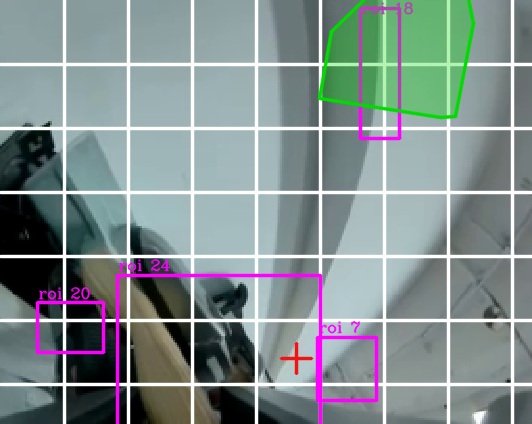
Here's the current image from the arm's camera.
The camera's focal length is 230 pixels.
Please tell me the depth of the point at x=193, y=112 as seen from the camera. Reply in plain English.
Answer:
I'd say 46.3 centimeters.
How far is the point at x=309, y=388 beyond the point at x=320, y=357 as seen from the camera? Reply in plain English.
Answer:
131.9 centimeters, approximately.
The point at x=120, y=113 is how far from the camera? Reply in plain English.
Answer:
About 37.3 centimeters.
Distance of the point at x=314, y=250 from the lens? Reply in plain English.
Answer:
The camera is 92.6 centimeters from the point at x=314, y=250.
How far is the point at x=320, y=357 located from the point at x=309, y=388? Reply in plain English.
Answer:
approx 210.3 centimeters
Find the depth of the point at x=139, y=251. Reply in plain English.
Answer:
9.8 centimeters, roughly.
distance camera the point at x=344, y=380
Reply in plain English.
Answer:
It's 333.9 centimeters away.
